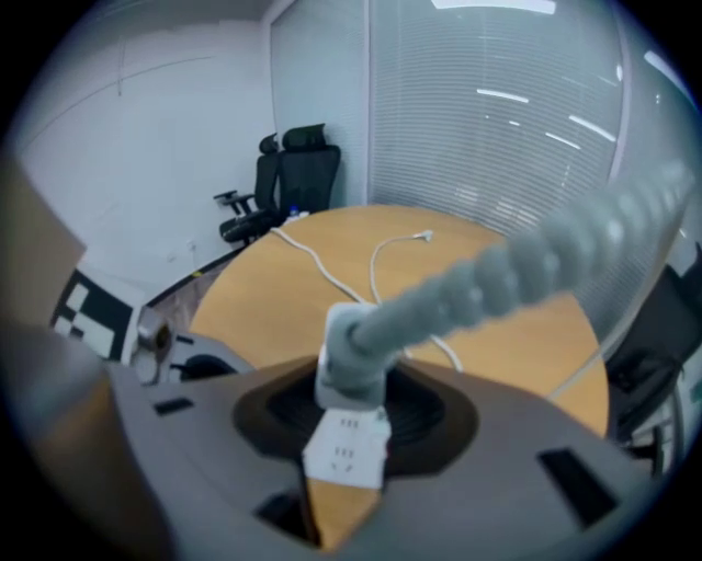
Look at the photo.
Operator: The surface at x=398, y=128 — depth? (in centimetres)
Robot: 62.0 cm
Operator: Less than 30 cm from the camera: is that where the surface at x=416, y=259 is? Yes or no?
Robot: no
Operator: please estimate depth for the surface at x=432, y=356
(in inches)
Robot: 8.1 in
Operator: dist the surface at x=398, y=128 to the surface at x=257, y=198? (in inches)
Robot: 54.7 in
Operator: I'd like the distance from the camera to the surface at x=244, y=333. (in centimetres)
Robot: 22.6 cm
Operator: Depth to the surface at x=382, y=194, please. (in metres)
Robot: 0.894 m
